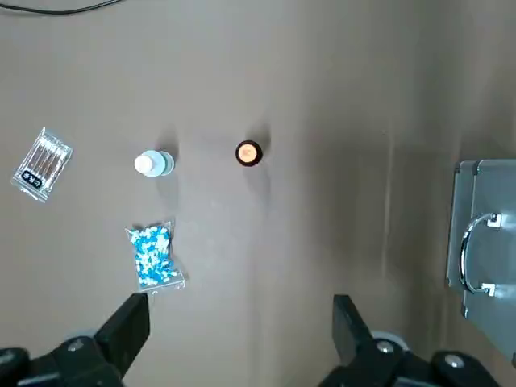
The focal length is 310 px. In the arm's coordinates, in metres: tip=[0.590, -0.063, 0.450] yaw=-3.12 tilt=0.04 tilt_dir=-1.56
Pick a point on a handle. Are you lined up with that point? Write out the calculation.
Handle: at (493, 219)
Spot straight below the gripper: (259, 202)
Error right in the picture ≈ 0.320 m
Error up in the picture ≈ -0.006 m
Picture right, in the arm's axes = (cos(yaw), sin(yaw)) = (cos(-3.12), sin(-3.12)) = (-1.000, -0.022)
Picture up, in the arm's axes = (-sin(yaw), cos(yaw)) = (0.022, -1.000)
Move = error right × picture right + error up × picture up = 0.320 × (-1.000, -0.022) + (-0.006) × (0.022, -1.000) = (-0.320, -0.001) m
New position = tip + move = (0.590, -0.063) + (-0.320, -0.001) = (0.270, -0.064) m
Distance to move = √((-0.320)² + (-0.001)²) = 0.320 m
Lined up (within 0.02 m)? 0.320 ≥ 0.02, so no
